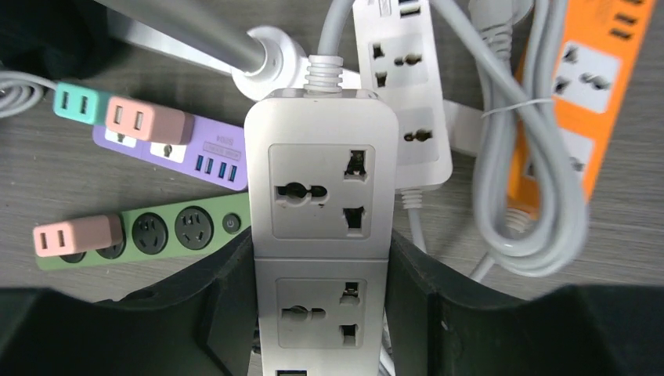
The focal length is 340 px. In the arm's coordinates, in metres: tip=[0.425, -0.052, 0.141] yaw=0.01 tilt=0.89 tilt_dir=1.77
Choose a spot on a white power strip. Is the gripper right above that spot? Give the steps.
White power strip: at (321, 188)
Where the gripper would land: (321, 233)
Offset right in the picture ~ 0.009 m
Offset up in the picture ~ 0.019 m
Picture right, in the arm's axes = (cos(yaw), sin(yaw)) = (cos(0.01), sin(0.01)) = (1.000, 0.010)
Picture up, in the arm's axes = (-sin(yaw), cos(yaw)) = (-0.010, 1.000)
Move = offset right * picture right + offset up * picture up = 0.009 * (1.000, 0.010) + 0.019 * (-0.010, 1.000) = (0.009, 0.019) m
Goal = tip + move = (0.425, -0.052) + (0.009, 0.019) = (0.434, -0.033) m
Distance to move = sqrt(0.009**2 + 0.019**2) = 0.021 m
Lined up (within 0.02 m)? 0.021 >= 0.02, so no
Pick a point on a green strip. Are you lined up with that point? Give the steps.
Green strip: at (180, 231)
Where the gripper would land: (321, 233)
Offset right in the picture ~ -0.145 m
Offset up in the picture ~ -0.015 m
Picture right, in the arm's axes = (cos(yaw), sin(yaw)) = (cos(0.01), sin(0.01)) = (1.000, 0.010)
Picture up, in the arm's axes = (-sin(yaw), cos(yaw)) = (-0.010, 1.000)
Move = offset right * picture right + offset up * picture up = -0.145 * (1.000, 0.010) + (-0.015) * (-0.010, 1.000) = (-0.145, -0.016) m
Goal = tip + move = (0.425, -0.052) + (-0.145, -0.016) = (0.280, -0.068) m
Distance to move = sqrt((-0.145)**2 + (-0.016)**2) = 0.146 m
Lined up (within 0.02 m)? 0.146 >= 0.02, so no
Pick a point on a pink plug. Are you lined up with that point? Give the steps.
Pink plug: at (149, 121)
Where the gripper would land: (321, 233)
Offset right in the picture ~ -0.133 m
Offset up in the picture ~ 0.065 m
Picture right, in the arm's axes = (cos(yaw), sin(yaw)) = (cos(0.01), sin(0.01)) = (1.000, 0.010)
Picture up, in the arm's axes = (-sin(yaw), cos(yaw)) = (-0.010, 1.000)
Move = offset right * picture right + offset up * picture up = -0.133 * (1.000, 0.010) + 0.065 * (-0.010, 1.000) = (-0.134, 0.064) m
Goal = tip + move = (0.425, -0.052) + (-0.134, 0.064) = (0.291, 0.012) m
Distance to move = sqrt((-0.134)**2 + 0.064**2) = 0.148 m
Lined up (within 0.02 m)? 0.148 >= 0.02, so no
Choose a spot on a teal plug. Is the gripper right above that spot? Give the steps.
Teal plug: at (78, 103)
Where the gripper would land: (321, 233)
Offset right in the picture ~ -0.193 m
Offset up in the picture ~ 0.082 m
Picture right, in the arm's axes = (cos(yaw), sin(yaw)) = (cos(0.01), sin(0.01)) = (1.000, 0.010)
Picture up, in the arm's axes = (-sin(yaw), cos(yaw)) = (-0.010, 1.000)
Move = offset right * picture right + offset up * picture up = -0.193 * (1.000, 0.010) + 0.082 * (-0.010, 1.000) = (-0.194, 0.080) m
Goal = tip + move = (0.425, -0.052) + (-0.194, 0.080) = (0.231, 0.028) m
Distance to move = sqrt((-0.194)**2 + 0.080**2) = 0.210 m
Lined up (within 0.02 m)? 0.210 >= 0.02, so no
